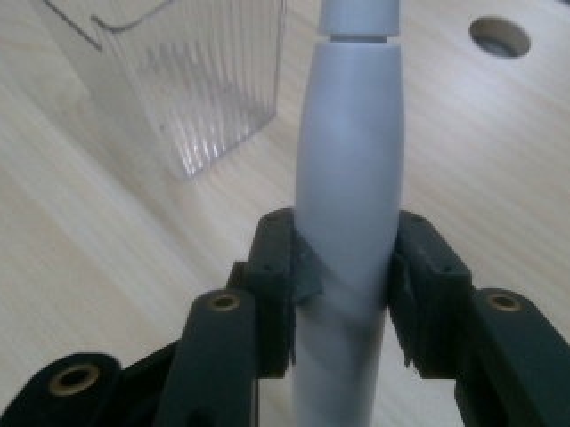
what is distance of the point at (524,96) to the camera
Roughly is fine. Reply in plain English. Answer: The camera depth at the point at (524,96) is 272 mm.
what is distance of the point at (478,86) to the camera
Roughly is fine. Reply in plain English. Answer: The camera depth at the point at (478,86) is 275 mm.
what is distance of the point at (38,52) to the camera
Roughly is fine. Reply in plain English. Answer: The camera depth at the point at (38,52) is 273 mm.
what is distance of the point at (499,162) to the camera
Roughly is fine. Reply in plain English. Answer: The camera depth at the point at (499,162) is 245 mm.
what is distance of the point at (366,187) to the camera
Roughly is fine. Reply in plain English. Answer: The camera depth at the point at (366,187) is 81 mm.
